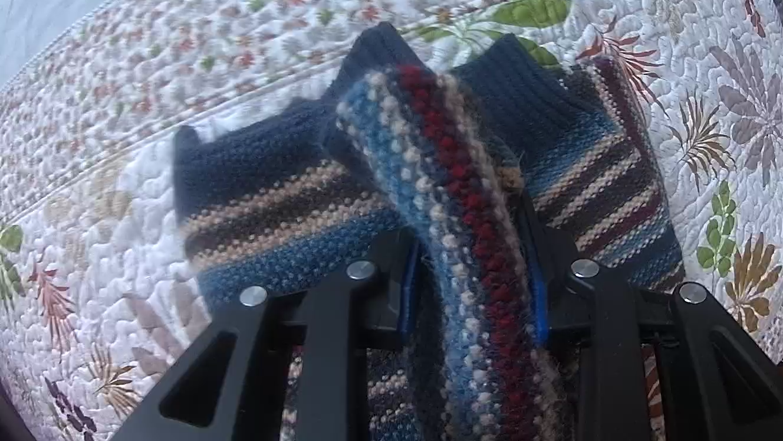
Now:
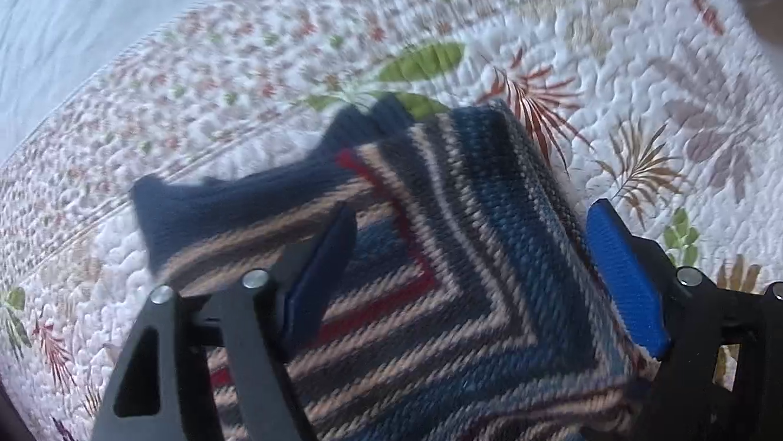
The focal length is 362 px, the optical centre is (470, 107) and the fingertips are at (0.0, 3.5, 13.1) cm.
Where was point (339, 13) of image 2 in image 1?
out of view
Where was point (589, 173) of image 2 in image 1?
[663, 136]
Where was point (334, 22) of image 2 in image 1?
out of view
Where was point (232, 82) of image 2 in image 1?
[325, 1]
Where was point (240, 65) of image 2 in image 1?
out of view
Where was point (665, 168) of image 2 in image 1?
[717, 143]
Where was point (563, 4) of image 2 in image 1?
out of view
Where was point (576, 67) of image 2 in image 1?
[657, 40]
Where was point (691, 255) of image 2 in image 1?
[730, 223]
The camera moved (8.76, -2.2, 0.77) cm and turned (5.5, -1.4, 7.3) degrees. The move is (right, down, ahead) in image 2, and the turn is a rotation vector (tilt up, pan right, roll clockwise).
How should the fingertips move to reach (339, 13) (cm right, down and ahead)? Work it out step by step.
Match in image 1: out of view, so can't triangulate
Depth by eye ~ 28.7 cm
Right of the camera ~ -11.2 cm
Down from the camera ~ -8.0 cm
From the fingertips = (right, down, depth) - fingertips = (-11.2, -8.0, 28.7) - (0.0, 3.5, 13.1) = (-11.2, -11.5, 15.6) cm
Between the fingers? no
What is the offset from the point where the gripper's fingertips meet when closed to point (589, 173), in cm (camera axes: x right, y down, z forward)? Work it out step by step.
Match in image 1: (663, 136)
Lens distortion: too large to triangulate
Depth by eye ~ 27.4 cm
Right of the camera ~ 9.4 cm
Down from the camera ~ 5.3 cm
From the fingertips = (right, down, depth) - fingertips = (9.4, 5.3, 27.4) - (0.0, 3.5, 13.1) = (9.4, 1.8, 14.3) cm
Between the fingers? no
